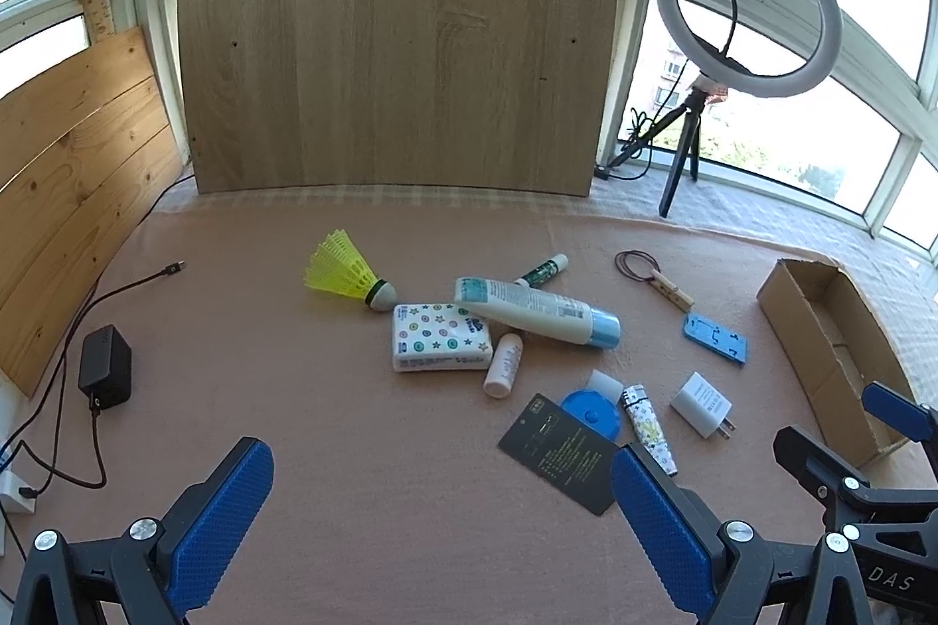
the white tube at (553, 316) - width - 3.5 cm
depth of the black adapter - 26.7 cm
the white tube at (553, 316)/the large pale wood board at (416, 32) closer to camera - the white tube
